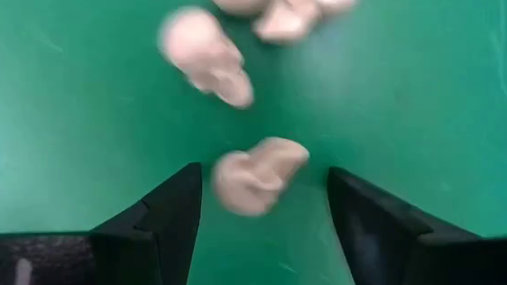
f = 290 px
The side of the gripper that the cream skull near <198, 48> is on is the left.
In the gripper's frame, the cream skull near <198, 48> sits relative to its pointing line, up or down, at 1.9 inches up.
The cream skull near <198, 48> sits 3.4 inches from the camera.
